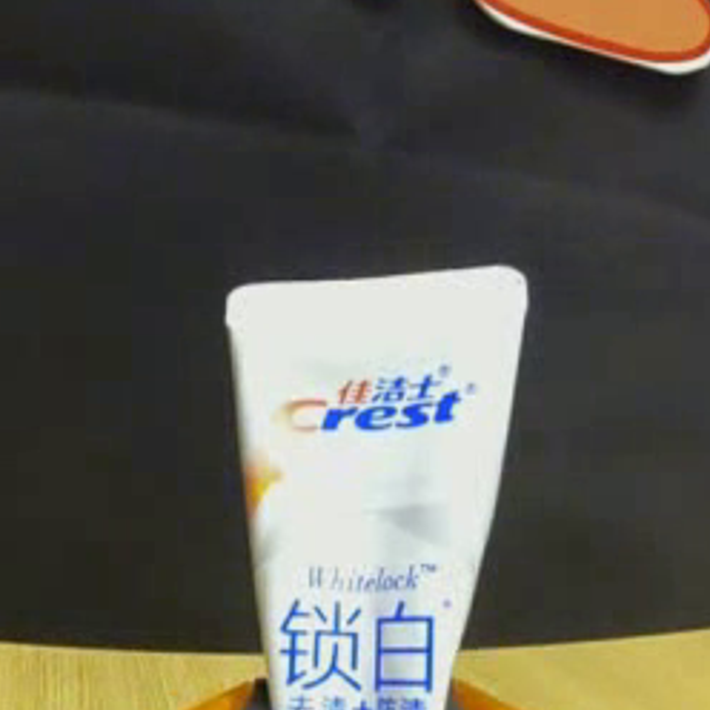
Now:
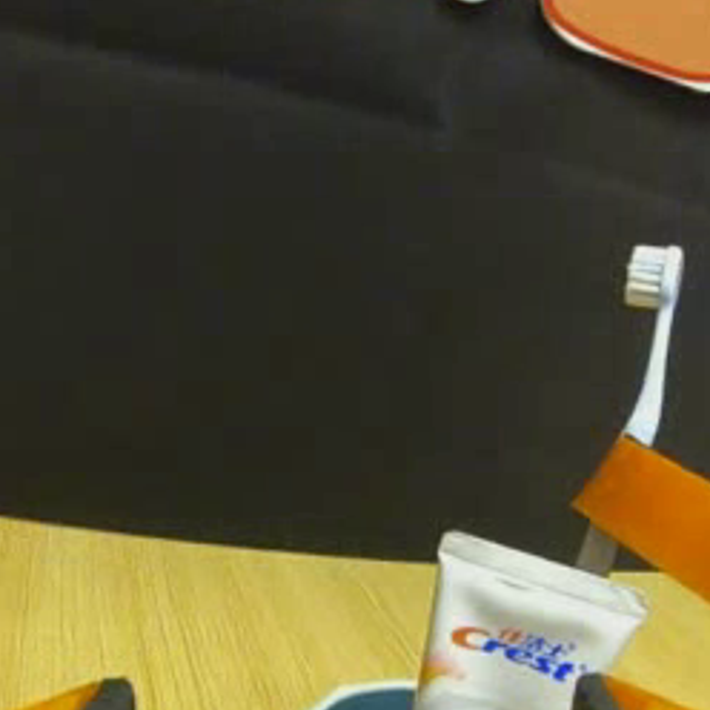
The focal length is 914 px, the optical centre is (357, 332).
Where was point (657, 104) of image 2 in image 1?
[615, 93]
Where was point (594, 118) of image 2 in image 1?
[542, 115]
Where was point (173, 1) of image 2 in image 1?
[22, 11]
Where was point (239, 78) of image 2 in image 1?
[104, 95]
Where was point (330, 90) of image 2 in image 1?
[216, 100]
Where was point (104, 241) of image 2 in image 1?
out of view
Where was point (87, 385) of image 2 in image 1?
out of view
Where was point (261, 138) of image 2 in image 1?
[138, 165]
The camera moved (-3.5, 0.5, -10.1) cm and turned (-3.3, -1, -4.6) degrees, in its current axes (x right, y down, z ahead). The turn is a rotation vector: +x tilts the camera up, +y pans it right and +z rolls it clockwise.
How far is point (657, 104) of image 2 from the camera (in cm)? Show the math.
In image 1: (615, 93)
Lens distortion: too large to triangulate
Estimated depth ≈ 58.4 cm
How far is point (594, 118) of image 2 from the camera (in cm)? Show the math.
In image 1: (542, 115)
Lens distortion: too large to triangulate
Estimated depth ≈ 57.4 cm
